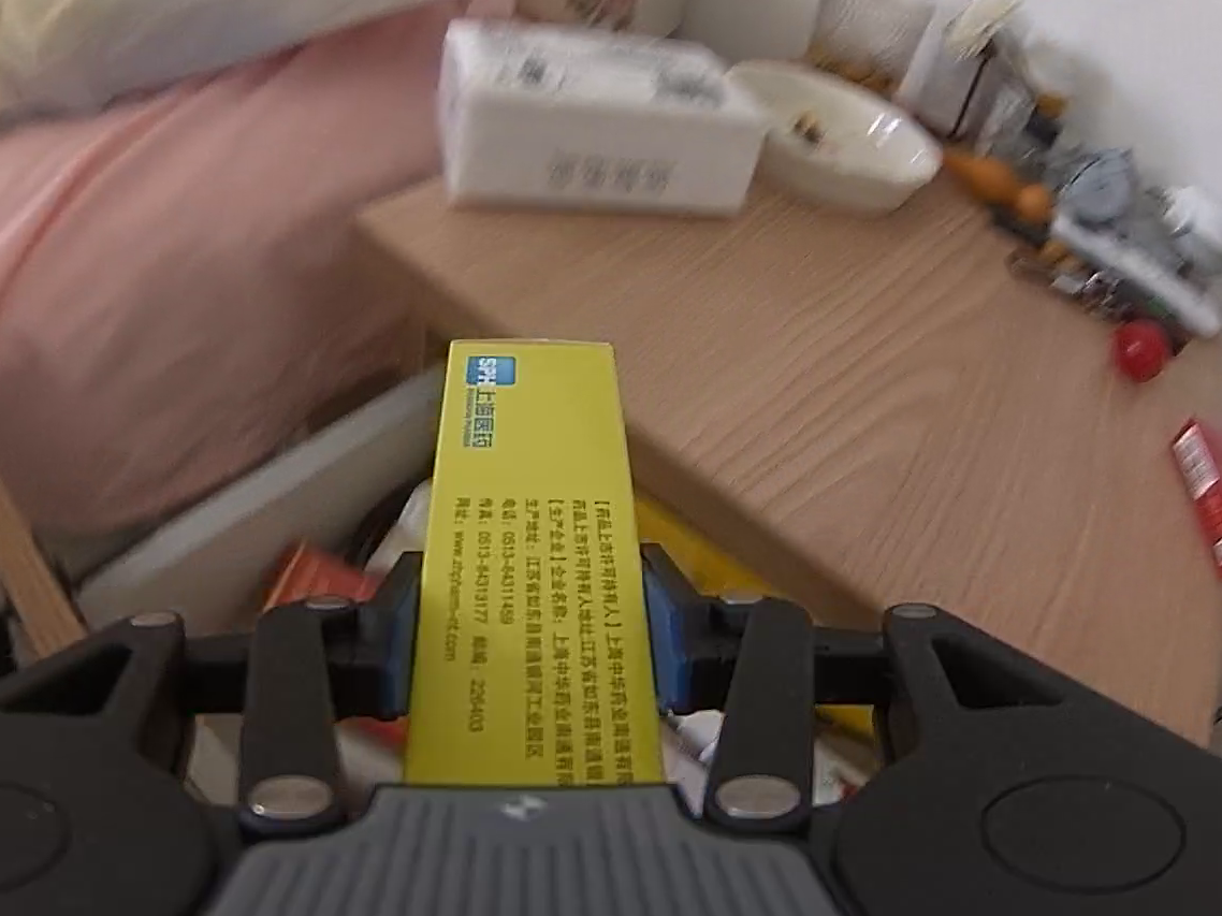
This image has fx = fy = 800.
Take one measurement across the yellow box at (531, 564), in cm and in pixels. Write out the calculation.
Real size ~ 3.4 cm
Opposite edges: (424, 564), (640, 564)
Apparent size = 640 - 424 = 216 px
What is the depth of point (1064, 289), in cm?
37.2
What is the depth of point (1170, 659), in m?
0.210
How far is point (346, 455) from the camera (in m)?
0.329
